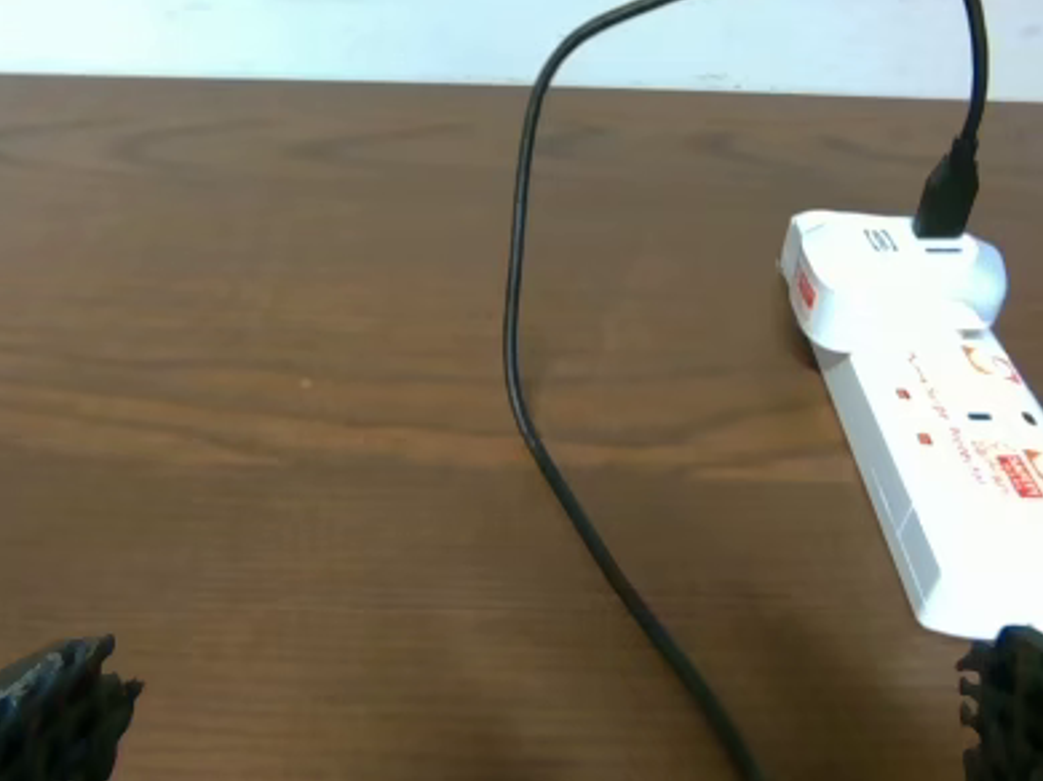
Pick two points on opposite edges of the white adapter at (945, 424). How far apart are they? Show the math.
Actual span: about 5.6 cm
Edge pixels: (858, 465), (1025, 387)
Apparent span = sqrt((1025 - 858)^2 + (465 - 387)^2) = 184 px
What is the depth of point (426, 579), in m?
0.263
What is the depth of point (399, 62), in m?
0.560
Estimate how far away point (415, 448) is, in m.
0.305
